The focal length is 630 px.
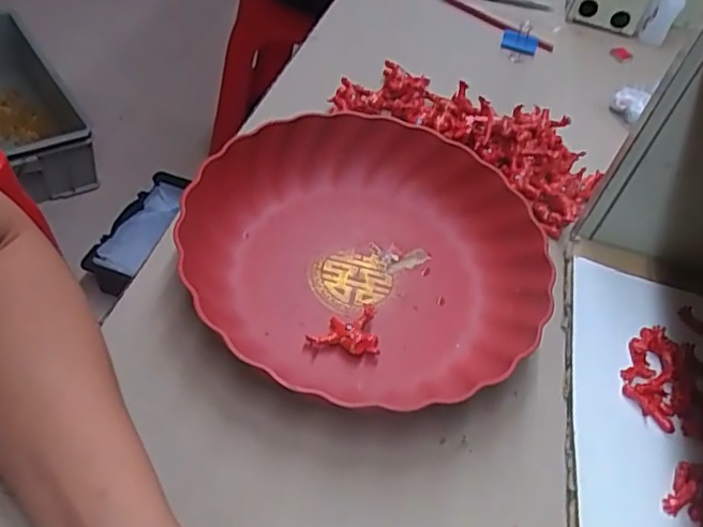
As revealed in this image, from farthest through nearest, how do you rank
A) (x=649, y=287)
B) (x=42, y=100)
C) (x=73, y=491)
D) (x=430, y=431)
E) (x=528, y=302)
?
1. (x=42, y=100)
2. (x=649, y=287)
3. (x=528, y=302)
4. (x=430, y=431)
5. (x=73, y=491)

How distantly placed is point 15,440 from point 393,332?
0.235 m

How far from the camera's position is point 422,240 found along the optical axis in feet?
1.615

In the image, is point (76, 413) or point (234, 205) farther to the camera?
point (234, 205)

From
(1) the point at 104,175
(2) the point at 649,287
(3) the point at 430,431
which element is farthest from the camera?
(1) the point at 104,175

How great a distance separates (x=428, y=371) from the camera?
416mm

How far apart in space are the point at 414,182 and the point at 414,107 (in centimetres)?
13.1

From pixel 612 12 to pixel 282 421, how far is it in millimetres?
736

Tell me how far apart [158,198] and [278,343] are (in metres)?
1.237

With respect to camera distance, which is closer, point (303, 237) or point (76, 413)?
point (76, 413)

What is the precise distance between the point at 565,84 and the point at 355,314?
1.773ft

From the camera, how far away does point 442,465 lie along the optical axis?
38.1 centimetres

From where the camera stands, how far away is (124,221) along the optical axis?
4.789ft

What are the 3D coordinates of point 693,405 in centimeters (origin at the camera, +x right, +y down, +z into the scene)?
(22.4, 9.3, 41.4)

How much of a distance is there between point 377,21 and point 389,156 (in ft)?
1.566

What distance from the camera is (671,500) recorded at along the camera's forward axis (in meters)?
0.365

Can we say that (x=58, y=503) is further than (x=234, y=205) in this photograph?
No

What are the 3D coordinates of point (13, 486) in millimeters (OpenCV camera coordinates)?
(-164, 108, 306)

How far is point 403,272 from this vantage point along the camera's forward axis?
47.3 centimetres

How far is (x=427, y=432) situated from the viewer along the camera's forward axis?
1.277ft

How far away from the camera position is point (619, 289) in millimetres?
478

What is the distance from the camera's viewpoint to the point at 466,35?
0.818 metres

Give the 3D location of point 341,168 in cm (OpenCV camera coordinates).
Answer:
(-0.8, -7.8, 51.7)
